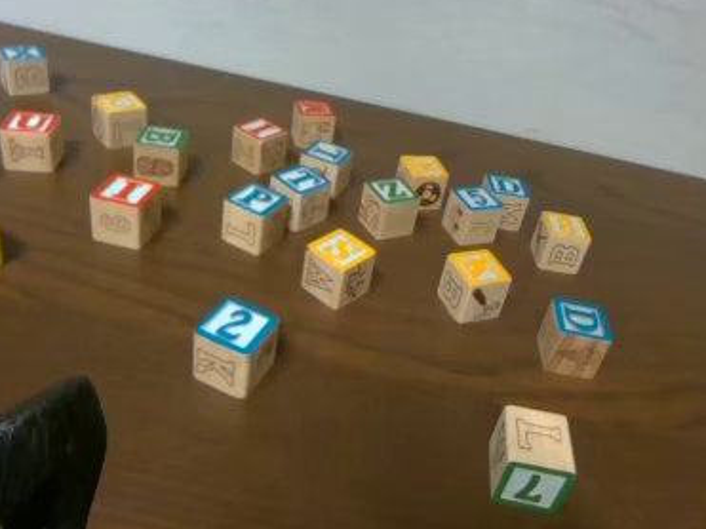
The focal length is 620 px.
teleop here, will the yellow-faced cube at (341, 257) fit between the pads at 60 millimeters open? (Y/N)
Y
What's the distance from my viewpoint to the yellow-faced cube at (341, 257)? I need it in millimeters.
349 millimeters, roughly.
